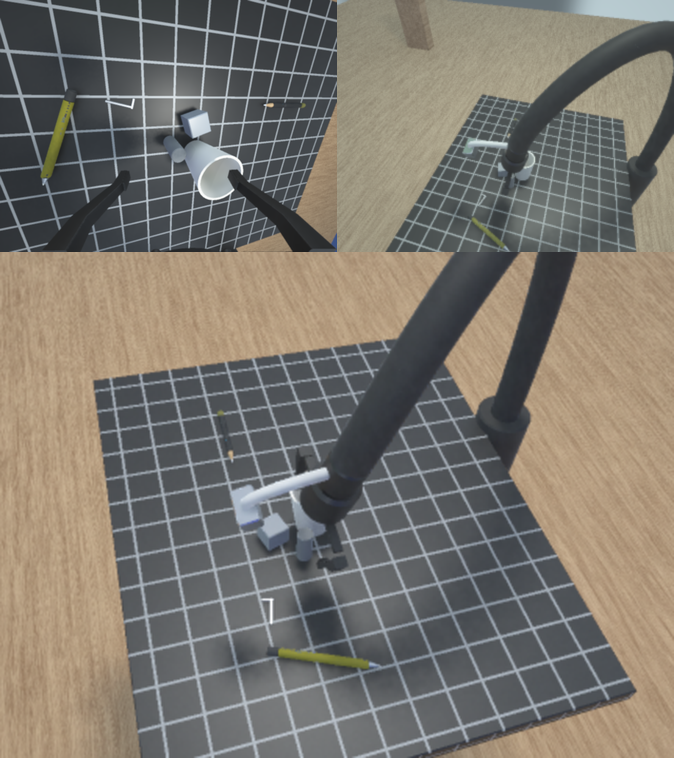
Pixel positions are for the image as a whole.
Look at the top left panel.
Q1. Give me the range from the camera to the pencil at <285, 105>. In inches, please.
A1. roughly 9.8 inches

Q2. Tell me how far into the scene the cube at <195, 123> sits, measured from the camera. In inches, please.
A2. roughly 7.2 inches

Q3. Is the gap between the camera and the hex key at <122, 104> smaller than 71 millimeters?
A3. no

